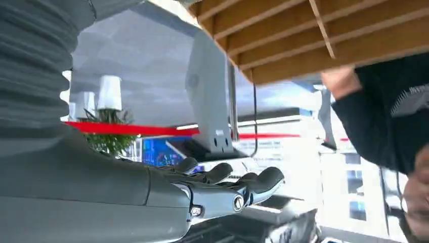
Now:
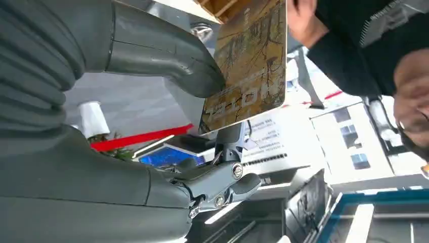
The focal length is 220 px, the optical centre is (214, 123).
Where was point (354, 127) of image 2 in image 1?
[361, 174]
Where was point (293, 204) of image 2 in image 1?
[276, 235]
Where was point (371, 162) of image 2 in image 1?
[367, 217]
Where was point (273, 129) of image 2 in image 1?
[279, 153]
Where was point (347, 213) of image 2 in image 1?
out of view
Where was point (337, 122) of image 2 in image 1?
[345, 163]
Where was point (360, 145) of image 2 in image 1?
[362, 193]
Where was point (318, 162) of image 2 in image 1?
[314, 200]
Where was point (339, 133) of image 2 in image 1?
[344, 175]
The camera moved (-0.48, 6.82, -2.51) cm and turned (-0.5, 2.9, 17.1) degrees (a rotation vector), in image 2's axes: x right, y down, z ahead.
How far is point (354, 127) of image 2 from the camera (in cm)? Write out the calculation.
In image 1: (361, 174)
Lens distortion: small
With the camera's turn undone = (361, 174) rotated by (0.5, -2.9, -17.1) degrees = (353, 128)
Parallax in x = 353 - 354 = -1 px, too small to triangulate
Estimated depth ≈ 535.6 cm
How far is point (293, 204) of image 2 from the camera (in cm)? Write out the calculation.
In image 1: (276, 235)
Lens distortion: small
With the camera's turn undone = (276, 235) rotated by (0.5, -2.9, -17.1) degrees = (293, 210)
Parallax in y = 210 - 204 = 6 px, too small to triangulate
Estimated depth ≈ 280.7 cm
